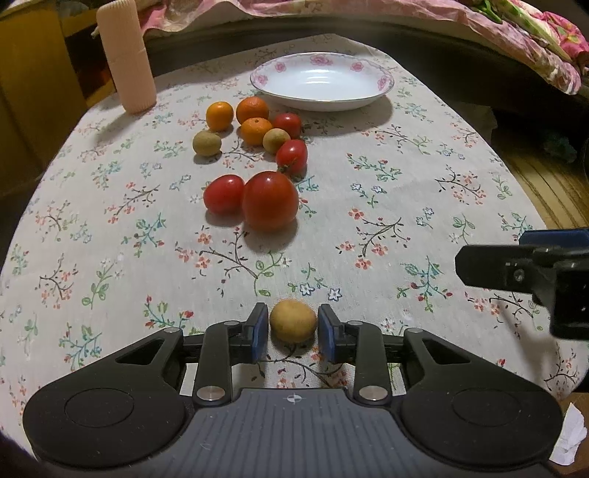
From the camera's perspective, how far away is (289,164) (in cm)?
22.3

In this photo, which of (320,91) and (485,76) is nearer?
(320,91)

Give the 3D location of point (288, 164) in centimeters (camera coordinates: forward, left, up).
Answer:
(22.4, 0.5, 7.0)

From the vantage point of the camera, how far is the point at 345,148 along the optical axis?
10.13 inches

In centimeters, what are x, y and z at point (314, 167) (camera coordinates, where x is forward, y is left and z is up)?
(24.2, -1.8, 7.3)

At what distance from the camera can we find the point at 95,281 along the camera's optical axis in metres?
0.178

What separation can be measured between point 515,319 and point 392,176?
0.164 metres

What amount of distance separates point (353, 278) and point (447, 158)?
0.180 meters

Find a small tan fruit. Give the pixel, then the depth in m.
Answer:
[292, 320], 0.140 m

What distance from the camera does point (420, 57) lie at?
1.468 ft

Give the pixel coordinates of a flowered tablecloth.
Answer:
[386,206]

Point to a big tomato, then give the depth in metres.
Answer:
[270,200], 0.180 metres

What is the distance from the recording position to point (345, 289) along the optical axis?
0.582 ft

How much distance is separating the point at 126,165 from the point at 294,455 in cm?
31.6

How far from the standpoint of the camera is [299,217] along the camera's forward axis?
210mm

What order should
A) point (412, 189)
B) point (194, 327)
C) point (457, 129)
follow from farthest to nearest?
point (457, 129) → point (412, 189) → point (194, 327)

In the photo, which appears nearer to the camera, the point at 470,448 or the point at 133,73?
the point at 470,448

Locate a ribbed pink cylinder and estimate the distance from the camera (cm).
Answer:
[127, 58], 25.7 cm

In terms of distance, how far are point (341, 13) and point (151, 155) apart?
0.419 meters

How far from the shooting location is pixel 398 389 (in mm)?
135

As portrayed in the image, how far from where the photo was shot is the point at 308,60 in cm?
34.7
